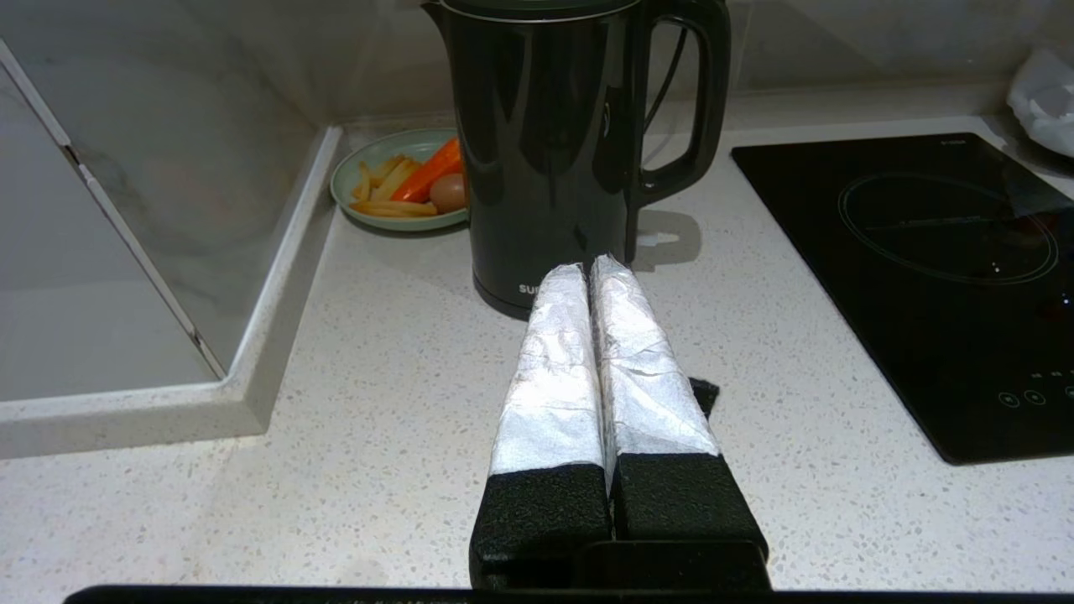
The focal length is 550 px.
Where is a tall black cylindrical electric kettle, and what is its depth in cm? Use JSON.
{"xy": [550, 151], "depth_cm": 36.0}
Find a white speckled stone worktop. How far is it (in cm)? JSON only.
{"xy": [403, 403], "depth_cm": 40.7}
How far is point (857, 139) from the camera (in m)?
0.663
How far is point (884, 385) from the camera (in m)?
0.405
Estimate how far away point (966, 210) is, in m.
0.552
